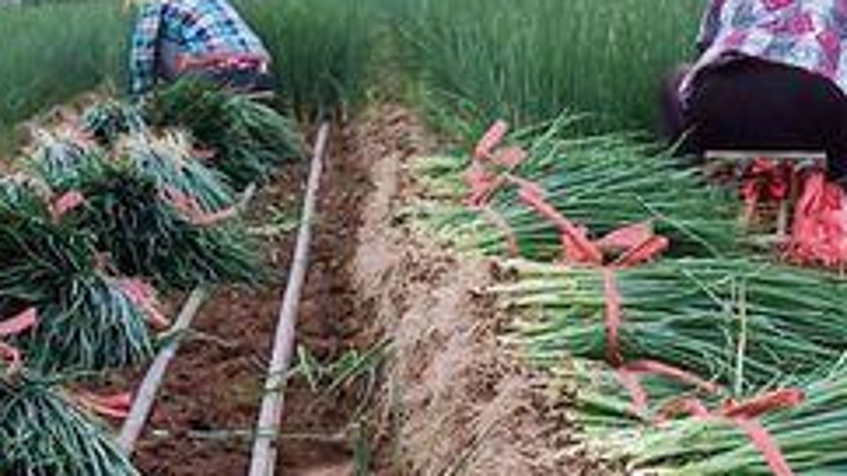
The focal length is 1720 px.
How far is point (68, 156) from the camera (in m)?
5.441
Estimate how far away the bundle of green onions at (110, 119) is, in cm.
640.6
